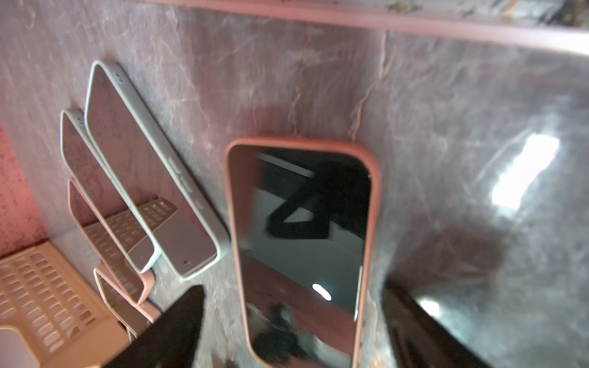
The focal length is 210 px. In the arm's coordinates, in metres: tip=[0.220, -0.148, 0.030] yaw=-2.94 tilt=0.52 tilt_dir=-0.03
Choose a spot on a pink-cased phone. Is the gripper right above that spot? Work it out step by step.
Pink-cased phone: pixel (302, 239)
Where the gripper would land: (307, 274)
Error right in the picture ~ -0.003 m
Error up in the picture ~ 0.020 m
Picture right, in the arm's axes = (cos(yaw), sin(yaw)) = (cos(-2.94), sin(-2.94)) = (-0.980, -0.200)
Picture up, in the arm's axes = (-sin(yaw), cos(yaw)) = (0.200, -0.980)
Move = error right * picture right + error up * picture up = -0.003 * (-0.980, -0.200) + 0.020 * (0.200, -0.980) = (0.007, -0.019) m
New position = tip + move = (0.220, -0.148) + (0.007, -0.019) = (0.227, -0.167) m
Distance to move = sqrt(0.007**2 + (-0.019)**2) = 0.02025 m
Lined up (within 0.02 m)? 0.02025 >= 0.02, so no
